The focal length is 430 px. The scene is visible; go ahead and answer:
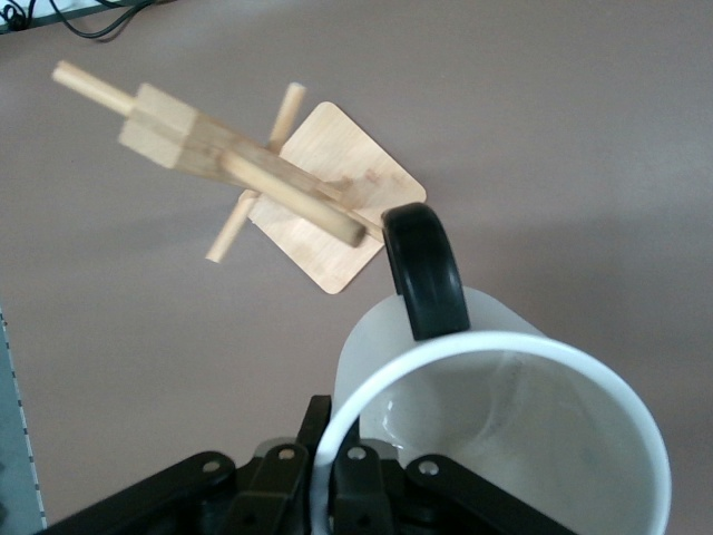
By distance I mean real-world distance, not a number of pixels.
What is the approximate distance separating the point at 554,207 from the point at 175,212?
0.440 m

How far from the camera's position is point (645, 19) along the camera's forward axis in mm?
441

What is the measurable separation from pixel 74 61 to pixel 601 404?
2.154ft

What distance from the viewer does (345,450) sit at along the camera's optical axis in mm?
122

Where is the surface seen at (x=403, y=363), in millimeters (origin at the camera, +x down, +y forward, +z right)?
(23, 107, 11)

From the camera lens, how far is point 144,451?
0.556m

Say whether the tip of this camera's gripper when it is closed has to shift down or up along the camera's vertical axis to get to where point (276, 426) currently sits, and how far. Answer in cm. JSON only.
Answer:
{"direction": "down", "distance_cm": 12.7}

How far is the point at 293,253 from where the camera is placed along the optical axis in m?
0.501

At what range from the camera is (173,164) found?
0.164 meters

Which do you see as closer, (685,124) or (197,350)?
(685,124)

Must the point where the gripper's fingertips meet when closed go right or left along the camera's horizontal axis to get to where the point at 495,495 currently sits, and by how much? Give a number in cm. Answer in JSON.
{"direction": "right", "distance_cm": 4.2}

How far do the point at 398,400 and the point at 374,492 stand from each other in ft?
0.297

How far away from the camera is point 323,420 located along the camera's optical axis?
14.3cm

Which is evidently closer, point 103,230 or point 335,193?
point 335,193

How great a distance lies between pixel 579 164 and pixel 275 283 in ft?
1.197

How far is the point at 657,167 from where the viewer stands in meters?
0.451

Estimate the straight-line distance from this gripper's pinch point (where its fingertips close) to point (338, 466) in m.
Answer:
0.051

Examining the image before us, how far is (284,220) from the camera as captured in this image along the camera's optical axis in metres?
0.499

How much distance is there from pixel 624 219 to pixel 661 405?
8.24 inches

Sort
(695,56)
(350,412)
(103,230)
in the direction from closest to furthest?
1. (350,412)
2. (695,56)
3. (103,230)

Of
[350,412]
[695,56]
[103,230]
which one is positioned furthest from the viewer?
[103,230]

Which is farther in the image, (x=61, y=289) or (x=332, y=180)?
(x=61, y=289)

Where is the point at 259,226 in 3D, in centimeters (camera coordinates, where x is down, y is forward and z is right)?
(-5.3, 50.6, -11.8)

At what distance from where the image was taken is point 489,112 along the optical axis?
0.468 meters

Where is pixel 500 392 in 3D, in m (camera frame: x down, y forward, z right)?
(0.051, 0.182, 0.060)

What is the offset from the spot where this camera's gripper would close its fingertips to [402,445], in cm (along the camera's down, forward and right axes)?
(1.4, 2.6, 2.9)

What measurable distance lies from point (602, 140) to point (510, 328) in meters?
0.433
